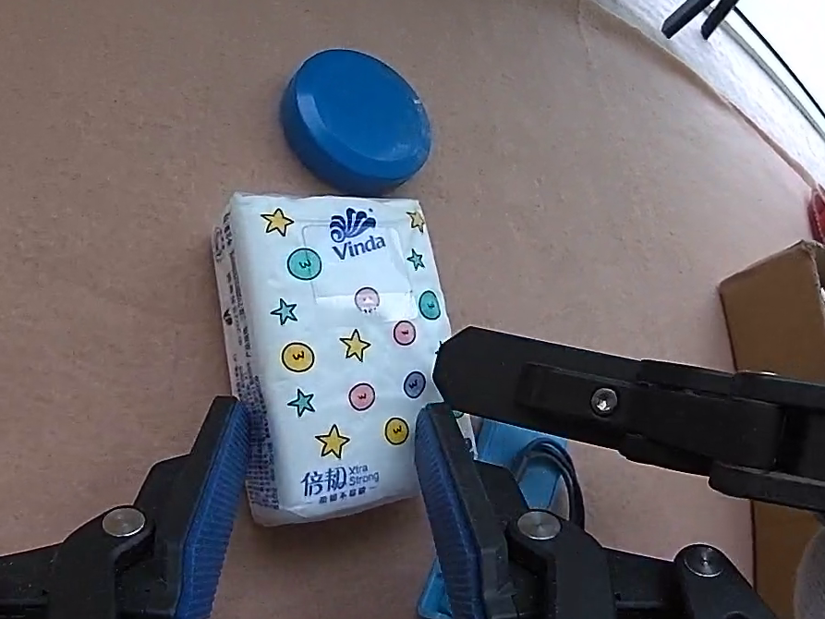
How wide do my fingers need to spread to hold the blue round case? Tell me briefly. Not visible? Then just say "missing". About 0.049 m across.
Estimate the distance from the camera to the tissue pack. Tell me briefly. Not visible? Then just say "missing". About 0.119 m.
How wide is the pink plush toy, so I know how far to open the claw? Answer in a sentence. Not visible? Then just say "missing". missing
